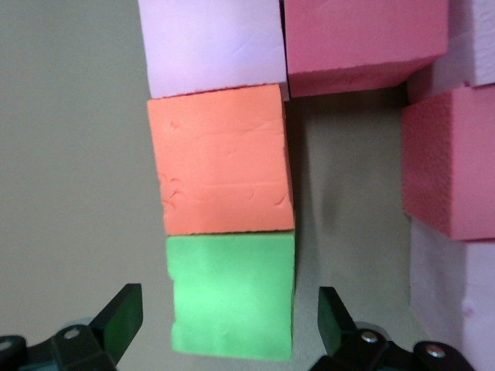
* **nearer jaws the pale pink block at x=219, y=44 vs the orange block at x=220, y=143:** The orange block
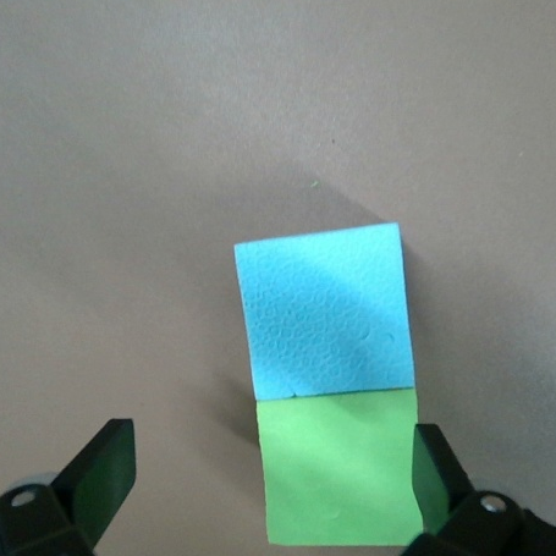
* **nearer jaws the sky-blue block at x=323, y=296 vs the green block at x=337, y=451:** The green block
